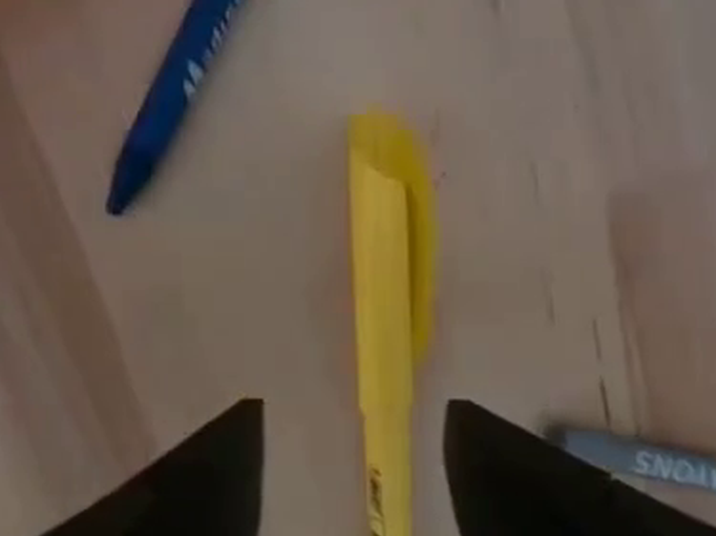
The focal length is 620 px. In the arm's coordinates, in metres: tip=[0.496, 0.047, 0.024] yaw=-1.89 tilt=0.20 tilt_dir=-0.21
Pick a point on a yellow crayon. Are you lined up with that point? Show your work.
Yellow crayon: pixel (384, 376)
Where the gripper would land: (360, 399)
Error right in the image ≈ 0.004 m
Error up in the image ≈ 0.006 m
Image right, in the arm's axes = (cos(yaw), sin(yaw)) = (cos(-1.89), sin(-1.89)) = (-0.314, -0.949)
Image up, in the arm's axes = (-sin(yaw), cos(yaw)) = (0.949, -0.314)
Move = error right · image right + error up · image up = 0.004 · (-0.314, -0.949) + 0.006 · (0.949, -0.314) = (0.004, -0.006) m
Target = tip + move = (0.496, 0.047) + (0.004, -0.006) = (0.500, 0.041) m
Distance to move = √(0.004² + (-0.006)²) = 0.007 m
Lined up (within 0.02 m)? 0.007 < 0.02, so yes
